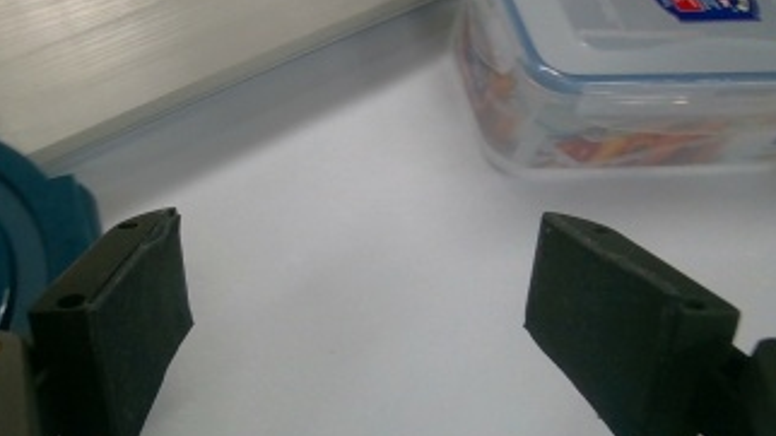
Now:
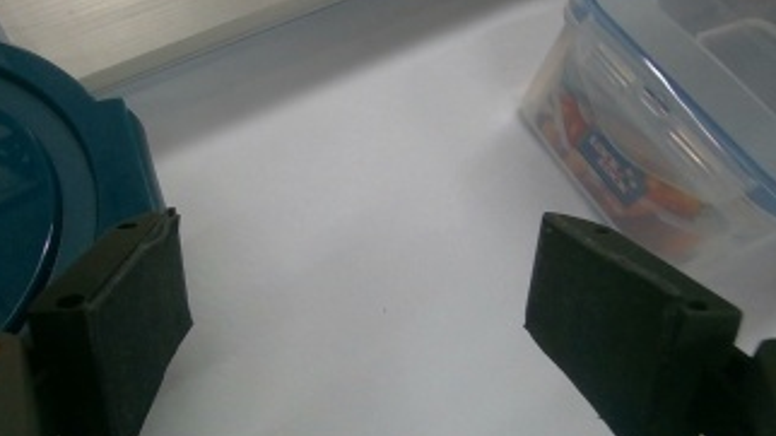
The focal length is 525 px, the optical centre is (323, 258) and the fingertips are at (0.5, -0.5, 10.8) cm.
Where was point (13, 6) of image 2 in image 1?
out of view
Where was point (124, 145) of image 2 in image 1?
[73, 217]
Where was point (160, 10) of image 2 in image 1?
[118, 80]
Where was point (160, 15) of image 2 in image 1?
[118, 85]
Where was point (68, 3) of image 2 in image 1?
[34, 77]
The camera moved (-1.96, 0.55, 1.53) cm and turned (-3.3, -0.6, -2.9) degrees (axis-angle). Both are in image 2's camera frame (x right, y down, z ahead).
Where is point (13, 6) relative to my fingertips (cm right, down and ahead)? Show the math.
In image 1: out of view, so can't triangulate
Estimated depth ≈ 23.8 cm
Right of the camera ≈ -14.2 cm
Down from the camera ≈ -11.6 cm
Offset = (right, down, depth) − fingertips = (-14.2, -11.6, 23.8) − (0.5, -0.5, 10.8) = (-14.7, -11.1, 13.0) cm
Would closing now pinch that exact spot? no
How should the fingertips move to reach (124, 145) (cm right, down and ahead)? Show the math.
In image 1: (73, 217)
Lens distortion: small
Without the rotation = (73, 217) rotated by (3.3, 0.6, 2.9) degrees = (81, 174)
Parallax in x = 81 − 124 = -43 px
Pixels from centre = 81 − 323 = -242 px
Depth = (focal length × move right − pixels from centre × move ahead) / parallax = (525 × (-1.96) − (-242) × 1.53) / (-43) = (-1029 − (-370.26)) / (-43) = -658.74 / (-43) = 15.3 cm
Right of the camera = (x − centre x) × depth / focal length = (124 − 323) × 15.3 / 525 = -5.8 cm
Down from the camera = (y − centre y) × depth / focal length = (145 − 258) × 15.3 / 525 = -3.3 cm
Offset = (right, down, depth) − fingertips = (-5.8, -3.3, 15.3) − (0.5, -0.5, 10.8) = (-6.3, -2.8, 4.5) cm
Would closing now pinch that exact spot? no
